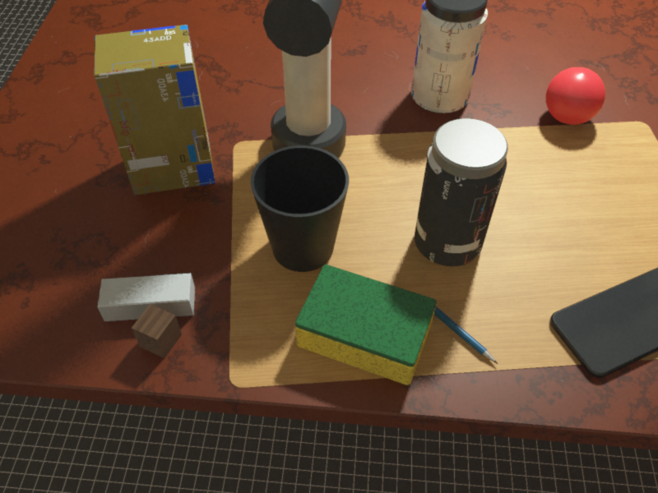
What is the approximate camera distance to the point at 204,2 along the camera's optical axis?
96.9cm

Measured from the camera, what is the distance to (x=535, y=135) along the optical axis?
0.79 m

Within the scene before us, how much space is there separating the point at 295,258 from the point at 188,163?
17.0 centimetres

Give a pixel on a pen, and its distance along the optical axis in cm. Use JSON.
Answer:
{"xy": [463, 334], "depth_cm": 61.3}

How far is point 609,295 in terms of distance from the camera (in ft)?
2.10

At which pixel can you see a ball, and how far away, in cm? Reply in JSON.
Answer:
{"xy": [575, 95], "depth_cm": 75.5}

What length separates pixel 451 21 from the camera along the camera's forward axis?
28.12 inches

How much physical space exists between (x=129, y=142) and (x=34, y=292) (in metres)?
0.18

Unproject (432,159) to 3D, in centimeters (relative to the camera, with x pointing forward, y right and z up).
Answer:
(58.9, 9.2, 7.8)

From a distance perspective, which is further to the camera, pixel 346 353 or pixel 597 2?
pixel 597 2

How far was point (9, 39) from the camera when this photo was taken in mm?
2081

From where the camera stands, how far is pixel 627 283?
649mm

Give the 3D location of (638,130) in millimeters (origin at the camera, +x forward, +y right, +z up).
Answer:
(799, 375, 141)

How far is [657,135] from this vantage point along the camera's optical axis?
2.602 feet

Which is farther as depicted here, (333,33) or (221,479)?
(221,479)

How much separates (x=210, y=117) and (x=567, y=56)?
0.48m

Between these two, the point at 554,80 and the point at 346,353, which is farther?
the point at 554,80

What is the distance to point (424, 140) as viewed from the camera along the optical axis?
0.79 metres

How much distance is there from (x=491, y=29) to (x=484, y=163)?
0.45 metres
